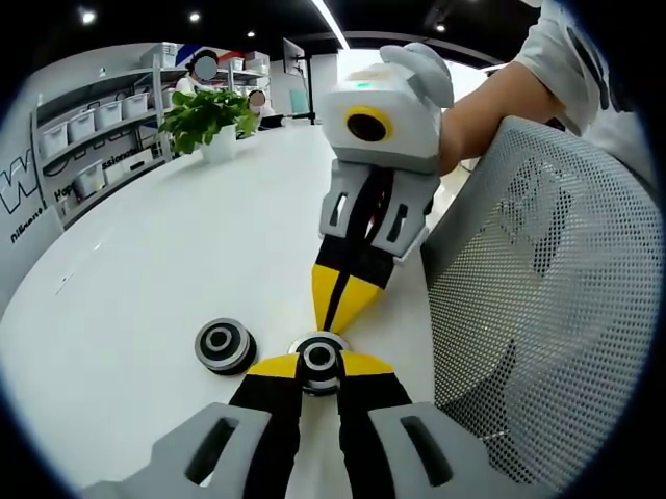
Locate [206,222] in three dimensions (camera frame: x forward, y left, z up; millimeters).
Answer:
(300, 188, 47)

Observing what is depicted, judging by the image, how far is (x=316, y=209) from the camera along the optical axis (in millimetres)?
316

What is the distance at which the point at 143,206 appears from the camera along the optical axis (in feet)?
1.337

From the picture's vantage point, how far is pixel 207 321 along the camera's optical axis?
0.530ft

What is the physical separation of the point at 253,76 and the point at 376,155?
4.598m

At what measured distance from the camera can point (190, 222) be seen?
0.997 feet

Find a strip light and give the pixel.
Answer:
[331,19]

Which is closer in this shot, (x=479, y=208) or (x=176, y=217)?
(x=479, y=208)

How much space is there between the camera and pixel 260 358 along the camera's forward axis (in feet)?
0.454

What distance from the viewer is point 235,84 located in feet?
9.392

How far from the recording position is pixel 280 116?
5.260 feet

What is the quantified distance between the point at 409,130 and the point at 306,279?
15.1 cm

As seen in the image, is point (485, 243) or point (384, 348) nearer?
point (384, 348)

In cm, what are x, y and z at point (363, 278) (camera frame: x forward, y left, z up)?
(13.6, -2.2, -1.6)

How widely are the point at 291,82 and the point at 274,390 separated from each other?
572.7 cm

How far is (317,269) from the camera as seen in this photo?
0.497 feet

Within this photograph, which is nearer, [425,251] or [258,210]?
[425,251]

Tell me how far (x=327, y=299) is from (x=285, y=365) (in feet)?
0.193
